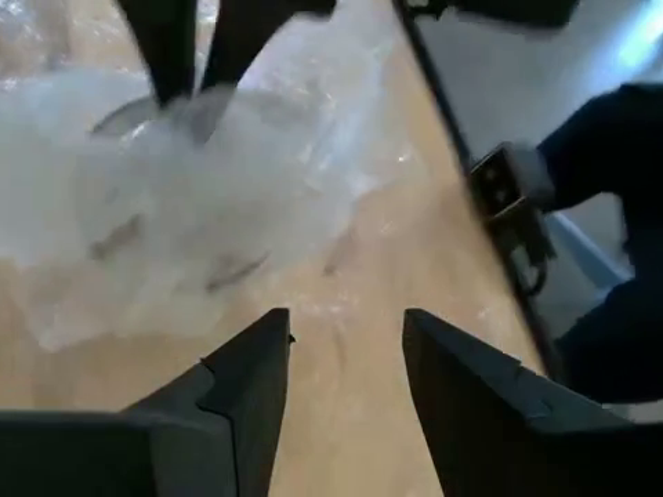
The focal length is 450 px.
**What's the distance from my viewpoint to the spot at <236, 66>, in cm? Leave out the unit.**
14.8

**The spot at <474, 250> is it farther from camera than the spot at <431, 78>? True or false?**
False.

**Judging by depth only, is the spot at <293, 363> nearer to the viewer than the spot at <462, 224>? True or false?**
True.

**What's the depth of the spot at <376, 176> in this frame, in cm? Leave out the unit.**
35.2

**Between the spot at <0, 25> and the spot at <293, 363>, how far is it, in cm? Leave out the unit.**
38.2

